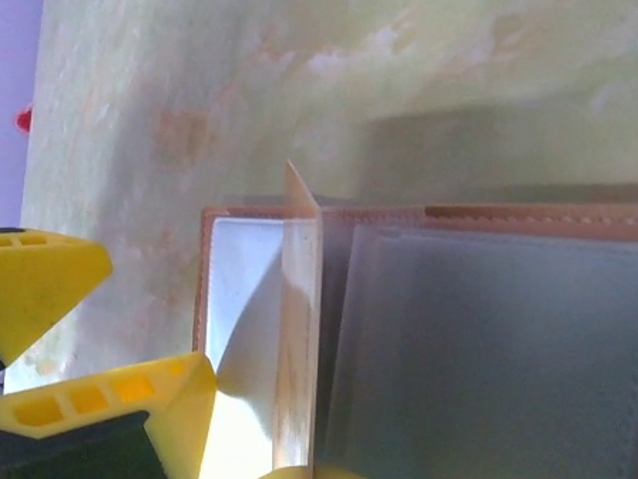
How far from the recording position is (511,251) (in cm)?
9.7

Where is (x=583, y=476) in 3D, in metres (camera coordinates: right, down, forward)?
(0.039, 0.035, 0.081)

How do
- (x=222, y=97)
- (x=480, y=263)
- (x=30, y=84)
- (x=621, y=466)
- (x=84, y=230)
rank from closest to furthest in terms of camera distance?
(x=621, y=466) → (x=480, y=263) → (x=222, y=97) → (x=84, y=230) → (x=30, y=84)

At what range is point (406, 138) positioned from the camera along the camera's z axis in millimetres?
127

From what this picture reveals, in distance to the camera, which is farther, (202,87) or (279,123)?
(202,87)

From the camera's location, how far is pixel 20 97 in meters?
0.654

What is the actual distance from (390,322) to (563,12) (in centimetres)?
6.5

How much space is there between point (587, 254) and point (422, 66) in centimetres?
5.9

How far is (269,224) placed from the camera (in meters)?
0.163

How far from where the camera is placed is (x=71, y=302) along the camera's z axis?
9.17 inches

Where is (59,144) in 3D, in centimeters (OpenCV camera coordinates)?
(-21.2, -7.7, 44.9)

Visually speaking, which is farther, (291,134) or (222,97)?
(222,97)

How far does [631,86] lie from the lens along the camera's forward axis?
3.47 inches

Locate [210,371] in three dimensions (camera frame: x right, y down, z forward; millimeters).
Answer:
(-33, 40, 163)

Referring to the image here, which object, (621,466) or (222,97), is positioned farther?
(222,97)

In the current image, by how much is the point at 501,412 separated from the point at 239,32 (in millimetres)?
160

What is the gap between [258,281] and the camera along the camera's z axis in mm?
163

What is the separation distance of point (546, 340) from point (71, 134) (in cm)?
40.2

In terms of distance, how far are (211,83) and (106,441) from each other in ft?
0.464

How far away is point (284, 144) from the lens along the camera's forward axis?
0.168 m

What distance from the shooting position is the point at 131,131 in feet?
0.961

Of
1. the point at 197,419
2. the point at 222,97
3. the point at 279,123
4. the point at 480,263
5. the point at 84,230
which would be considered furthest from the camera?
the point at 84,230

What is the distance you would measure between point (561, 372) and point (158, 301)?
184 mm
